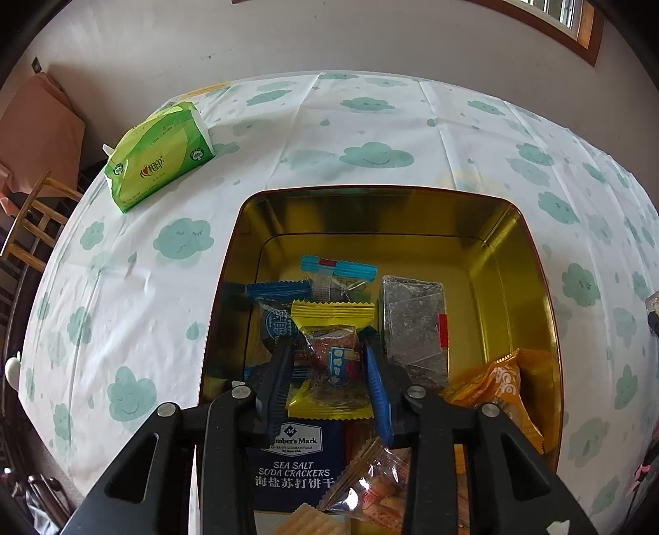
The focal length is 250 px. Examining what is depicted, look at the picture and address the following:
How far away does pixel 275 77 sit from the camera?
0.349m

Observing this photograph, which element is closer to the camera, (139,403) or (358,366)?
(358,366)

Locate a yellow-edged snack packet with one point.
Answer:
[333,354]

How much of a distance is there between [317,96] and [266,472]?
15.65 inches

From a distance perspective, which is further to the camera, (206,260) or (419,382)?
(206,260)

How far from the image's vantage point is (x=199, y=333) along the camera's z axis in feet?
0.524

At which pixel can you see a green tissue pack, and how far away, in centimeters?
(158, 158), 20.2 centimeters

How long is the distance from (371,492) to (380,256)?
0.144m

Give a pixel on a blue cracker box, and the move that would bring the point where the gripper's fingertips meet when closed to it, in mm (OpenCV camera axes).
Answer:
[295, 460], offset (-15, 51, -33)

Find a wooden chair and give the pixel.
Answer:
(32, 214)

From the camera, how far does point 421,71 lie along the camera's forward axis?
711mm

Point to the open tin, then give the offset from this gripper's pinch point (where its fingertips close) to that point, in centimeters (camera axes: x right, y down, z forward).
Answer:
(370, 214), offset (2.8, -7.7, 2.6)

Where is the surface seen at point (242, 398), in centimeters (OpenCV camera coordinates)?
(-2.7, 3.8, 7.1)

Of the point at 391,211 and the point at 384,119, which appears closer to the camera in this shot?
the point at 391,211

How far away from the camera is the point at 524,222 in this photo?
4.66 inches

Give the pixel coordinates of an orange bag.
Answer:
(500,390)

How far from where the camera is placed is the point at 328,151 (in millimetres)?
227

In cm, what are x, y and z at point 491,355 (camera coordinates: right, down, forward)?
(10.9, 5.0, 13.8)

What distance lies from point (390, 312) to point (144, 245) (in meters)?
0.229

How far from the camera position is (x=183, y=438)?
5.7cm

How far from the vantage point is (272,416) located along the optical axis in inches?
2.71

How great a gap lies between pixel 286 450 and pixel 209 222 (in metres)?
0.185

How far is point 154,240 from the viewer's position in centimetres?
20.1
